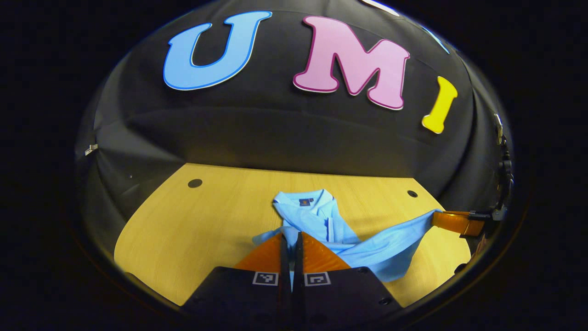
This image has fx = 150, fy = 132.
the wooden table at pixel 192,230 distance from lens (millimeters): 267
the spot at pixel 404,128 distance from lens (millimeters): 369
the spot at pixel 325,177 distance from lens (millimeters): 511
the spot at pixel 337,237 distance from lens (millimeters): 275
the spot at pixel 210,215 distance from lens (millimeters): 316
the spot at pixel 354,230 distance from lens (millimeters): 300
